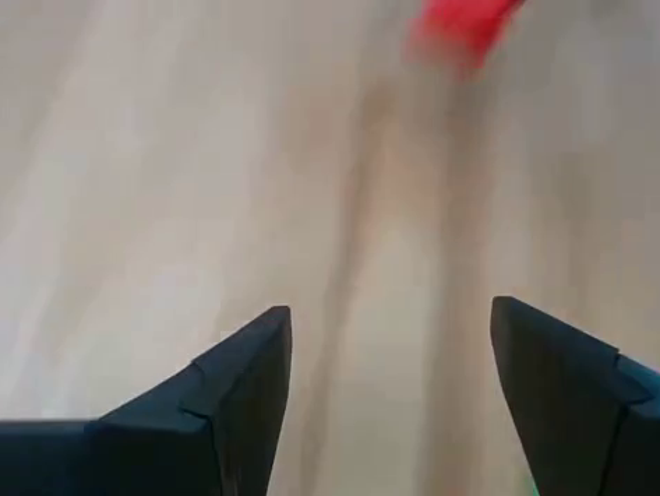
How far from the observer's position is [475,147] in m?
0.232

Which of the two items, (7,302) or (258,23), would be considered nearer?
(7,302)

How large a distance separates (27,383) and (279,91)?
164mm

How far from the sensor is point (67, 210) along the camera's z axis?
0.187 m

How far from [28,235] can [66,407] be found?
0.070 metres

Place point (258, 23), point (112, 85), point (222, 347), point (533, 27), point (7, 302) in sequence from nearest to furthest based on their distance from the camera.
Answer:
point (222, 347), point (7, 302), point (112, 85), point (258, 23), point (533, 27)

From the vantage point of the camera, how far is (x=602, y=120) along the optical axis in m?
0.253

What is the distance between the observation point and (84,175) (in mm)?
193

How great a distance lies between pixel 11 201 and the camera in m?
0.185

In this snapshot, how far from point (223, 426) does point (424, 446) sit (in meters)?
0.140

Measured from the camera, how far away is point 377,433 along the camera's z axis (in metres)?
0.180

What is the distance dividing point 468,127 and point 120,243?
0.579ft

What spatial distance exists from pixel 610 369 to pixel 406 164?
0.539 ft

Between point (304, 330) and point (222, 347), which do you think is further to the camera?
point (304, 330)

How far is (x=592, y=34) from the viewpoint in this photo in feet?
0.901

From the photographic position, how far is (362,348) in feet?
0.621

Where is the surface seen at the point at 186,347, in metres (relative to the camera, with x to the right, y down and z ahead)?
(-0.056, 0.039, 0.178)

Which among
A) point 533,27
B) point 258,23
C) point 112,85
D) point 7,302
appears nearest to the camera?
point 7,302

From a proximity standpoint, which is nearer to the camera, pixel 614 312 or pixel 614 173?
pixel 614 312

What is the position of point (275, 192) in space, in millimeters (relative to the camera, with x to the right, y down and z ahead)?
(-25, -25, 205)

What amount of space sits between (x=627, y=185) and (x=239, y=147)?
0.206 m

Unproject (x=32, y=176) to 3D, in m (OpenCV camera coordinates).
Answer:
(-0.124, -0.030, 0.189)

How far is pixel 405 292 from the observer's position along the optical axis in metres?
0.200
